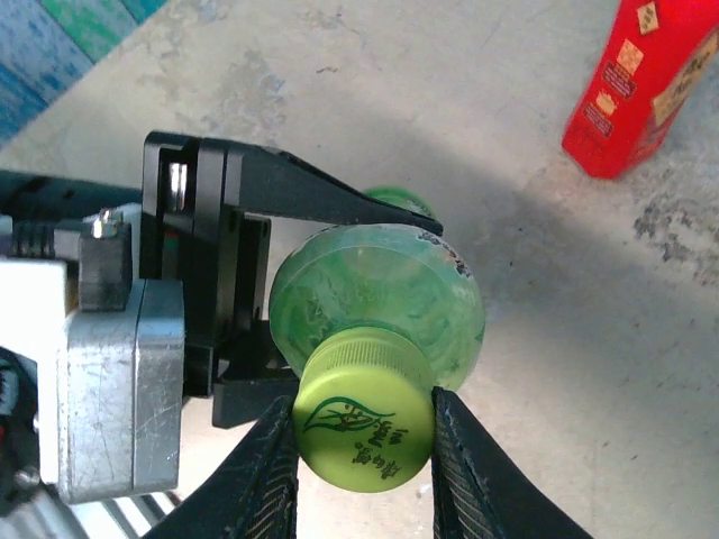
### Looking at the gripper camera image, is the yellow-green cap at column 363, row 414 narrower than 0.63 inches? Format: JSON
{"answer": false}

### Relative to where the red bottle at column 663, row 45 is, is the green bottle at column 378, row 313 closer to the lens or farther from it? Format: JSON
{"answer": "closer"}

### The red bottle at column 663, row 45 stays put while the yellow-green cap at column 363, row 414 is moved to it. Is that move closer to the camera or farther from the camera? Format: JSON
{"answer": "farther"}

### Which direction, right or left, gets the red bottle at column 663, row 45 over to the green bottle at column 378, row 313? Format: JSON
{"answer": "left"}

### which direction does the red bottle at column 663, row 45 need to be dragged to reach the yellow-green cap at column 363, row 414, right or left? Format: JSON
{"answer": "left"}

### Image question: is the yellow-green cap at column 363, row 414 up or down from the red bottle at column 663, row 45? Format: JSON
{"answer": "down"}

### Toward the yellow-green cap at column 363, row 414, does the green bottle at column 378, row 313 need to move up or down in the image? Format: JSON
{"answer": "down"}

